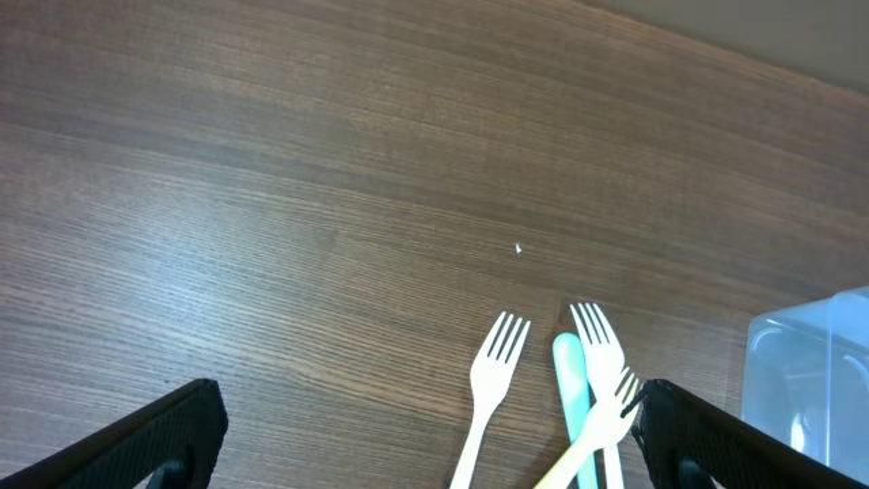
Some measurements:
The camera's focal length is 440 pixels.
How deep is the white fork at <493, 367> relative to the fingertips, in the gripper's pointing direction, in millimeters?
153 millimeters more.
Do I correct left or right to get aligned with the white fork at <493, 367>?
Right, that's it.
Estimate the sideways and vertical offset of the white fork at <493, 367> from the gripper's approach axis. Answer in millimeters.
Shift 39 millimeters right and 126 millimeters down.
